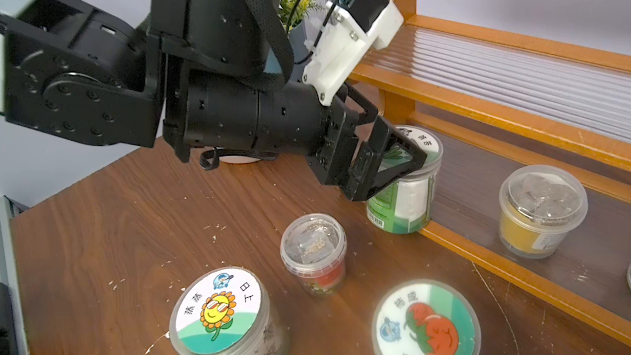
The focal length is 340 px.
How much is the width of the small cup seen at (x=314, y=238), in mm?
84

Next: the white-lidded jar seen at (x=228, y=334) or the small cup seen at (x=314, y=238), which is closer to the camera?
white-lidded jar

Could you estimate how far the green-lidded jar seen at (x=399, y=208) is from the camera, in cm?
39.0

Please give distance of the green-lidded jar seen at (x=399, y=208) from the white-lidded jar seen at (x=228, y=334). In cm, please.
21.4

